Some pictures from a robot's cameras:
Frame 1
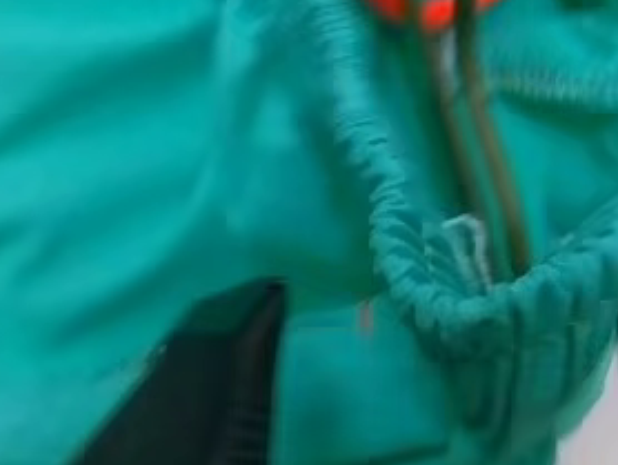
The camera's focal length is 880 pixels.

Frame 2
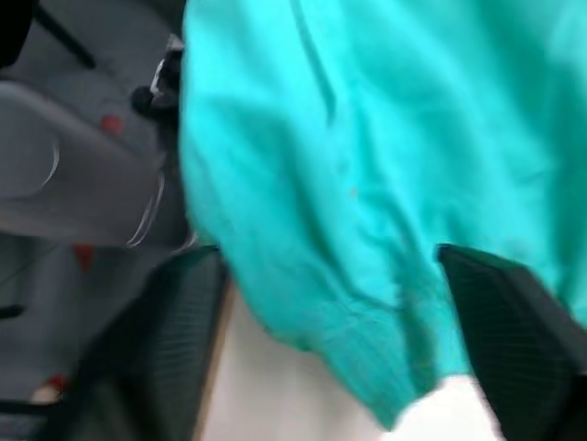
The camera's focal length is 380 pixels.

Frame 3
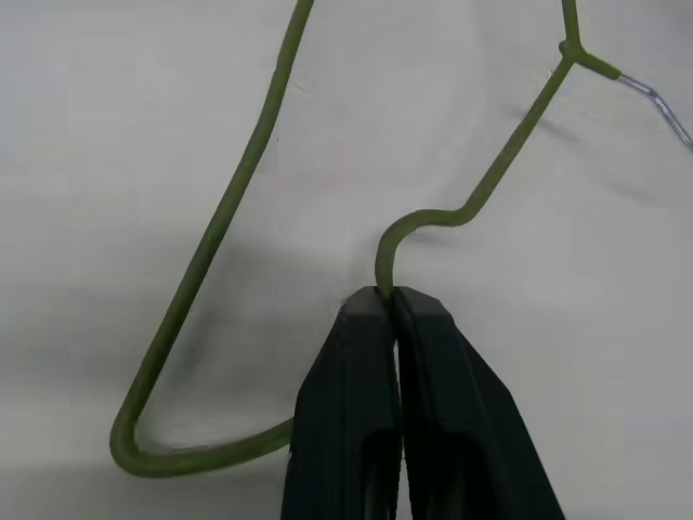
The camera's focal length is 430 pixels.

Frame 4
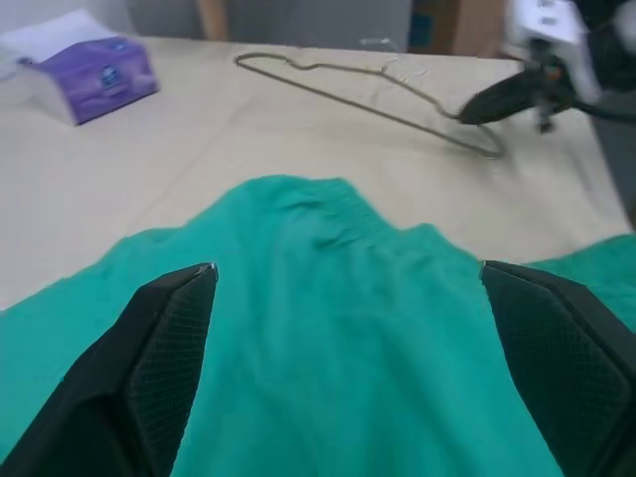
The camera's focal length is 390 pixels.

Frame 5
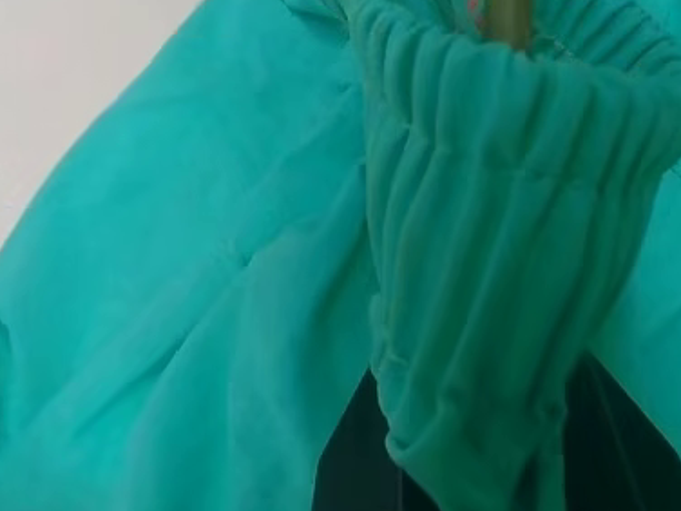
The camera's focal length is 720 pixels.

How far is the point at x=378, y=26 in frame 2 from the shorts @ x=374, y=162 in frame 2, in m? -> About 0.046 m
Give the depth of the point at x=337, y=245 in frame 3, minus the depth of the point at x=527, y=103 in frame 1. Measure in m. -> -0.036 m
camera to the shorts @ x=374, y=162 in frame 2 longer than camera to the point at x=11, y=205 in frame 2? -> No
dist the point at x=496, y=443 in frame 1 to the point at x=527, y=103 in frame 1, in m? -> About 0.071 m
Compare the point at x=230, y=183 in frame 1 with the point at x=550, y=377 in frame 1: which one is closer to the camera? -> The point at x=550, y=377 in frame 1
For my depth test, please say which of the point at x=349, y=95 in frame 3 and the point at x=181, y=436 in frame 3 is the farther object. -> The point at x=349, y=95 in frame 3
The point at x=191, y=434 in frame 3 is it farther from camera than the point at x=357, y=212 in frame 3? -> No
